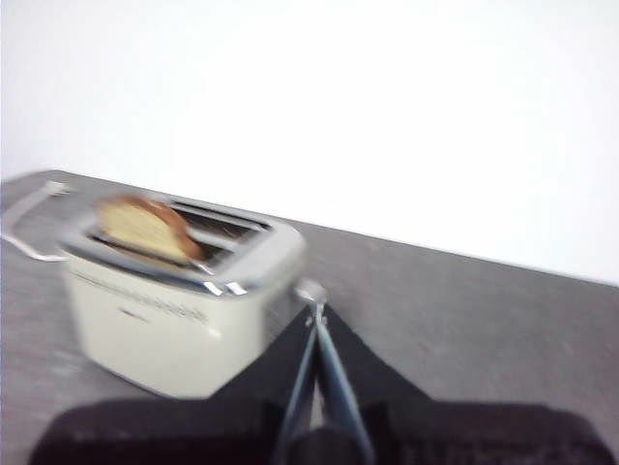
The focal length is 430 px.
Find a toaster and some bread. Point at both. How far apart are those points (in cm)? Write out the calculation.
Toaster: pixel (175, 326), depth ~ 41.5 cm
Bread: pixel (140, 223), depth ~ 41.9 cm
Offset across the image ~ 10.4 cm
Depth offset = 41.9 - 41.5 = 0.4 cm
Straight-line distance = sqrt(offset across the image**2 + depth offset**2) = sqrt(10.4**2 + 0.4**2) = 10.4 cm
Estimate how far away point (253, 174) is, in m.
0.895
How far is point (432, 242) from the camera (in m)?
0.818
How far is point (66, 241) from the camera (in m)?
0.445
